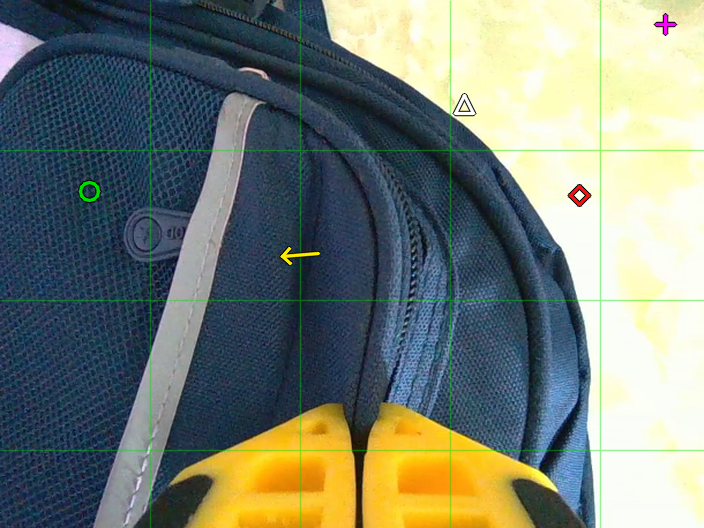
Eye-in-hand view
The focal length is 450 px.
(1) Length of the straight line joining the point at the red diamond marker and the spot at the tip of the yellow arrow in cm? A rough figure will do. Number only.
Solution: 22
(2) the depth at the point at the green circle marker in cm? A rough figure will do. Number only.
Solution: 13
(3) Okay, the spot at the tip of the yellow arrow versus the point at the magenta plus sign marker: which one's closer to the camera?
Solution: spot at the tip of the yellow arrow
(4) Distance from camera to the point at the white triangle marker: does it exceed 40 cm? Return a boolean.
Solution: False
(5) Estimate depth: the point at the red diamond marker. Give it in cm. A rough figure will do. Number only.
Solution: 27
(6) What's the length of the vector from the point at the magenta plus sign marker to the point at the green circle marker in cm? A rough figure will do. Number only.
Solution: 35
